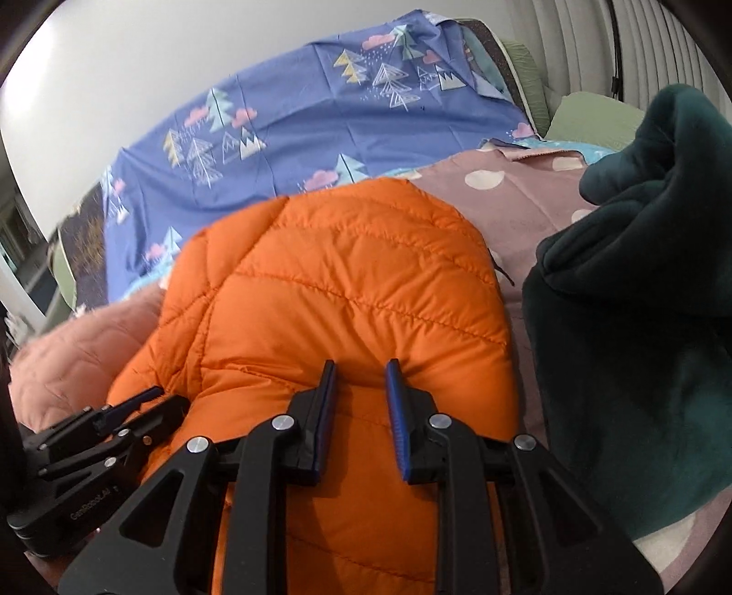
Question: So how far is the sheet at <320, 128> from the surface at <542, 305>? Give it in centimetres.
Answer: 70.5

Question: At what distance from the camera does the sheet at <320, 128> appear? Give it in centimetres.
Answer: 64.3

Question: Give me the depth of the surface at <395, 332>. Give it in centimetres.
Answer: 12.0

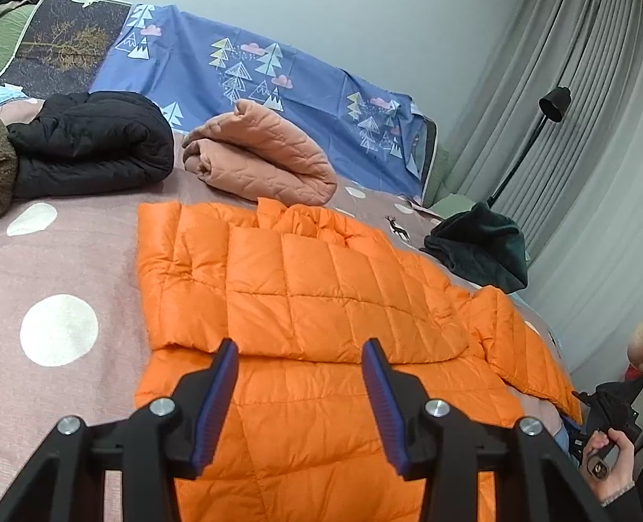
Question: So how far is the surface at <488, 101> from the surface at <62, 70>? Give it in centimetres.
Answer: 203.0

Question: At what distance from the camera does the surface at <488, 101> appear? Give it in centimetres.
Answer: 151.4

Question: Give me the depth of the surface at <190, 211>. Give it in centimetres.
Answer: 30.8

